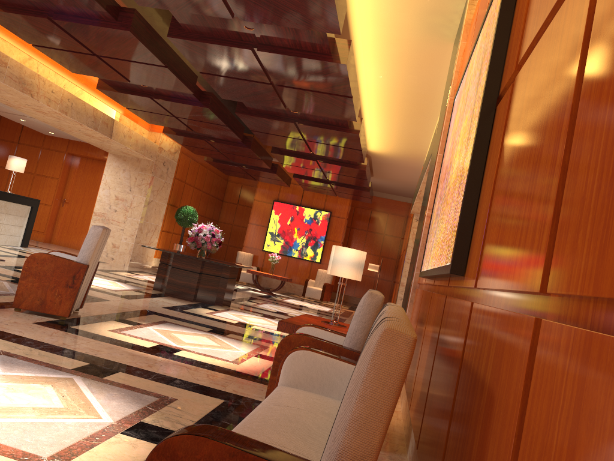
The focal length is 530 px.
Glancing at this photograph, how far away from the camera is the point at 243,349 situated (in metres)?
5.71

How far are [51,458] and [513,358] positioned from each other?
6.70 feet

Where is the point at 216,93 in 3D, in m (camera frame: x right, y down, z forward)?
(-1.94, -2.48, 11.37)

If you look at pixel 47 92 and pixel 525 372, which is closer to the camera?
pixel 525 372

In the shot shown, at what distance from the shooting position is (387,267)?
19155 millimetres

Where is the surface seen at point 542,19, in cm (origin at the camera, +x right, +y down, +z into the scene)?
(71, -57, 160)

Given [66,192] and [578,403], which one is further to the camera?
[66,192]

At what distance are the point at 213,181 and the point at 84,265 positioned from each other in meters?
13.9

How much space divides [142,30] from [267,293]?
9.09 metres

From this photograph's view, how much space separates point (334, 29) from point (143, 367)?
3.46 m

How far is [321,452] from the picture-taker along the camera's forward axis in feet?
6.41

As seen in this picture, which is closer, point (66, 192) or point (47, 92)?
point (47, 92)

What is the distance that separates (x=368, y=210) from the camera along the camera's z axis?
19.5m

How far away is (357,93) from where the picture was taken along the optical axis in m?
7.35

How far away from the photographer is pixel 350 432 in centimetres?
133

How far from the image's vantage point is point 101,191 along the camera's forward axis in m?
13.7

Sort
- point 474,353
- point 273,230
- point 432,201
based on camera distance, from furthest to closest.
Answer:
point 273,230 > point 432,201 > point 474,353

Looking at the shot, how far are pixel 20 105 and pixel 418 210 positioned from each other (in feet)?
27.2

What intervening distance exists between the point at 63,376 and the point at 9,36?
23.6ft

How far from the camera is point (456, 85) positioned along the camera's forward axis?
5302 mm

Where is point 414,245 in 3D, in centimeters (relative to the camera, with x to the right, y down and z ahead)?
(126, 43, 623)

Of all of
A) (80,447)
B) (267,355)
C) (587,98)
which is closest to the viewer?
(587,98)

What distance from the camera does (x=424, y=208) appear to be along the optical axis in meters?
5.56
